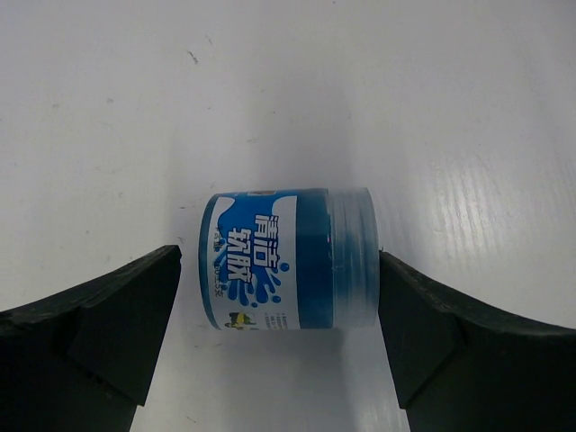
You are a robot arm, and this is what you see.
What distance is the blue jar located at (288, 262) from the camera at? Answer in centimetres. Round it.
Answer: Its depth is about 13 cm.
